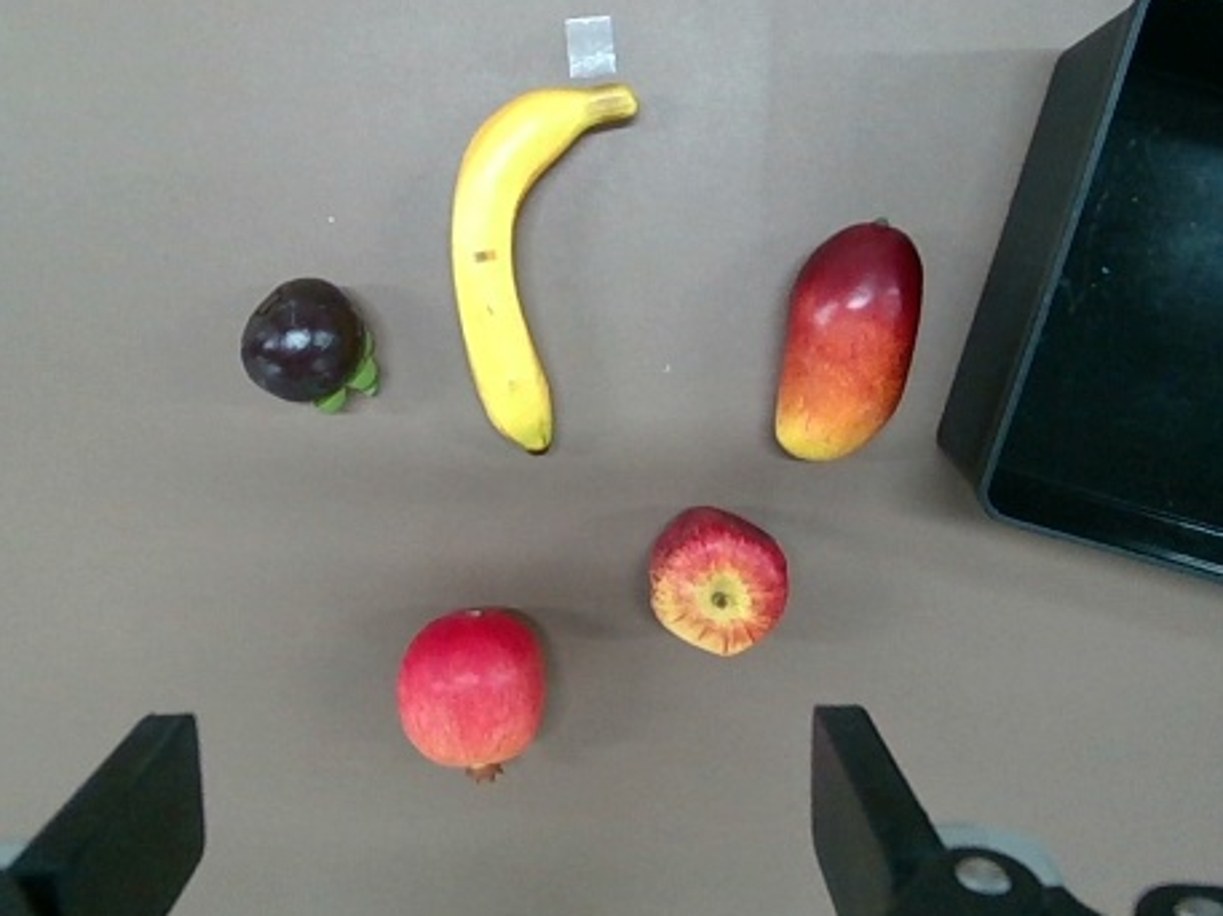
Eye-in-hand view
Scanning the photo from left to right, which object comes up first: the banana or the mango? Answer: The banana
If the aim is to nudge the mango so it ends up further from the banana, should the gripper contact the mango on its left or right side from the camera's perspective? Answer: Left
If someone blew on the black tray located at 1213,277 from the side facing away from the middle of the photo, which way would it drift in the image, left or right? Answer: Left
